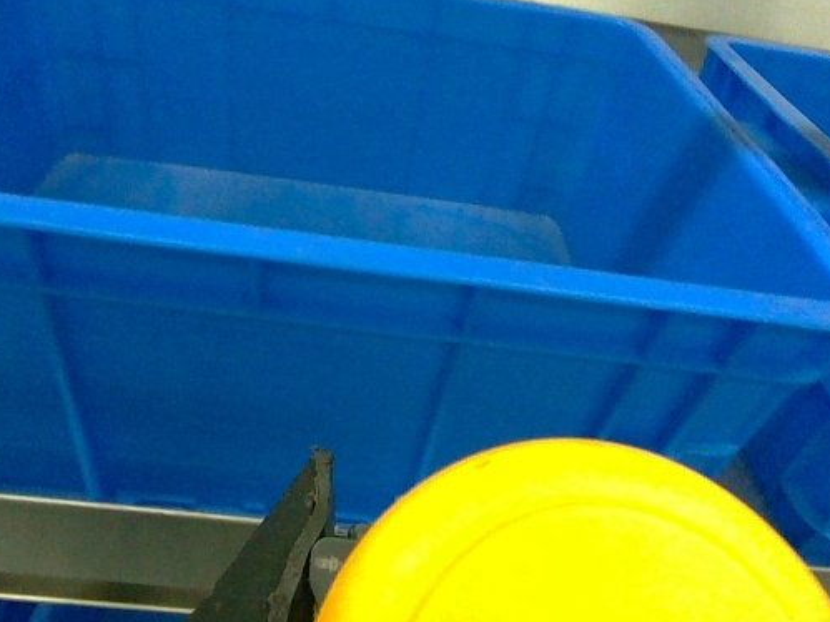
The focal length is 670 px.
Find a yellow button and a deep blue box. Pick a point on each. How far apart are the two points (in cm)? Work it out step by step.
Yellow button: pixel (584, 589), depth ≈ 6.6 cm
Deep blue box: pixel (345, 256), depth ≈ 19.7 cm
Offset in the image plane ≈ 5.8 cm
Depth offset = 19.7 - 6.6 = 13.1 cm
Straight-line distance = sqrt(offset in the image plane^2 + depth offset^2) = sqrt(5.8^2 + 13.1^2) = 14.3 cm
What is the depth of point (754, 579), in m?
0.068
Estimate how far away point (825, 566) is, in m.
0.323
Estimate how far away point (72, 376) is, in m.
0.242
